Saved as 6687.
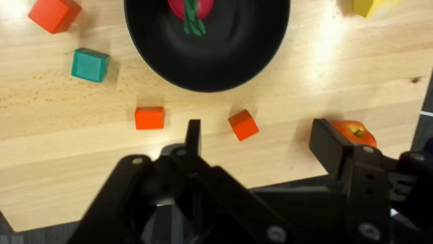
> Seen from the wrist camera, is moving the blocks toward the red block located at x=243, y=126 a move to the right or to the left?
Right
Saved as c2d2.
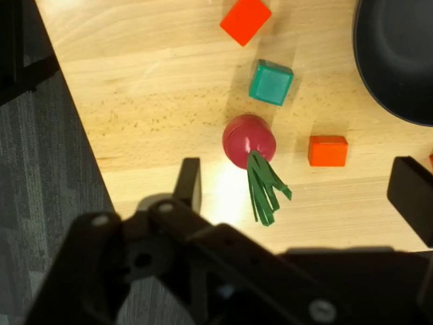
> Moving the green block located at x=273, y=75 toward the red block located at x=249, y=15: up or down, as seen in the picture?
Up
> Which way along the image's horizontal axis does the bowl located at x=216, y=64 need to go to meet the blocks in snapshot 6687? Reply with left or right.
Left
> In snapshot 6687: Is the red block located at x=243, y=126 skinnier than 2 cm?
Nope
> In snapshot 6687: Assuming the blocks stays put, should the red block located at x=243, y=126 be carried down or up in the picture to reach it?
Up
